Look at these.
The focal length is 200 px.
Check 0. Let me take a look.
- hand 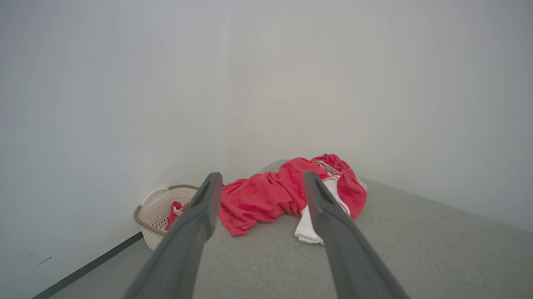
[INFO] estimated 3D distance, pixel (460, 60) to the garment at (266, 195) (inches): 23.3
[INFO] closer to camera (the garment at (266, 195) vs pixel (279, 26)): garment at (266, 195)
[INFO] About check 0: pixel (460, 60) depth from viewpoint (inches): 19.2
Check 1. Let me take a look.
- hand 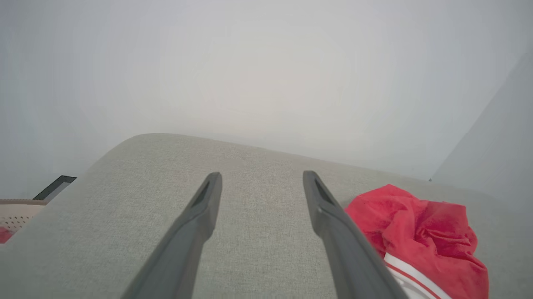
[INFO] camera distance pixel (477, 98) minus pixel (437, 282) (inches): 15.9
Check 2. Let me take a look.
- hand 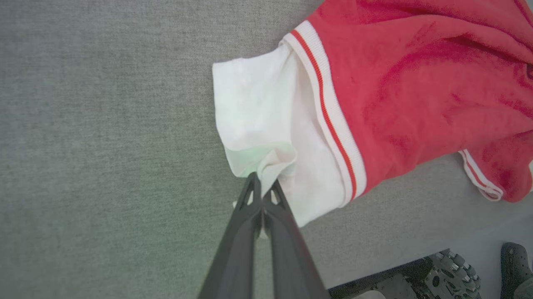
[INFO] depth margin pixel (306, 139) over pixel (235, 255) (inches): 2.3
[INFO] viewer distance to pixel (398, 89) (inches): 5.5
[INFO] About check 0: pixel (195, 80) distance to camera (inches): 27.9
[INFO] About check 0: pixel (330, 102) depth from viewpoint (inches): 25.7
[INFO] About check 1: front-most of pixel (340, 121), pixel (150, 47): pixel (150, 47)
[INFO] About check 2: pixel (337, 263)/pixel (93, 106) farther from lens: pixel (337, 263)
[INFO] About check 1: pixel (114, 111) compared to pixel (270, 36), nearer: pixel (270, 36)
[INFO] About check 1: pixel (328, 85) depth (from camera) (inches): 21.9
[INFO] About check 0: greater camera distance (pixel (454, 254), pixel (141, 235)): pixel (141, 235)
